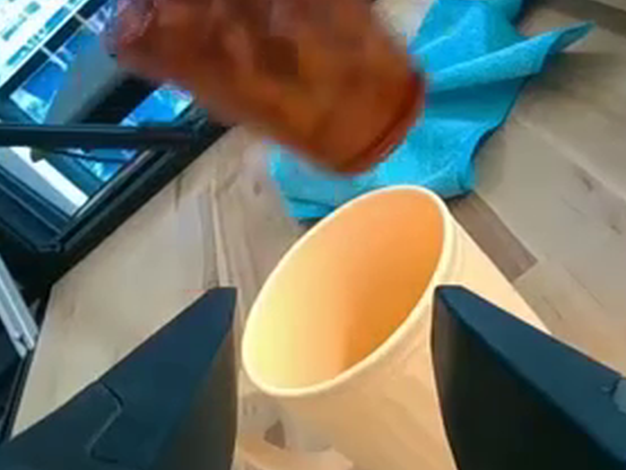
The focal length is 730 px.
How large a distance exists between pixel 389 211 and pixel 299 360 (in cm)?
6.3

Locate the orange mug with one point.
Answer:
[364, 351]

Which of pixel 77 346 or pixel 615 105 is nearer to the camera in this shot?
pixel 615 105

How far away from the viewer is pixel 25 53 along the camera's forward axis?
3.393m

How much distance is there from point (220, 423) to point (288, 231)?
0.422 metres

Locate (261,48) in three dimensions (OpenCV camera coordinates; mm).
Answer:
(-19, -68, 263)

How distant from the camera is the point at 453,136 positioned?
1.371 feet

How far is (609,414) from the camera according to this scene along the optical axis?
0.069 m

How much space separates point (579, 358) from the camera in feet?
0.272

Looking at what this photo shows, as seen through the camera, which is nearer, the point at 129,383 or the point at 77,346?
the point at 129,383

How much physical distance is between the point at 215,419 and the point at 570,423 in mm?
37

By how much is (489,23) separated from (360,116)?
0.761 feet

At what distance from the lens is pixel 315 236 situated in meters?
0.279

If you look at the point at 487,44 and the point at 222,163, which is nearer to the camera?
the point at 487,44

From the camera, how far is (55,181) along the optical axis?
11.036ft

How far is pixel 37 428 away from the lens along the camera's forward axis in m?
0.064

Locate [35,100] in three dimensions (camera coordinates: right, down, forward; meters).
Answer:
(-1.371, -0.662, 3.502)

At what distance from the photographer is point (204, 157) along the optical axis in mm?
731
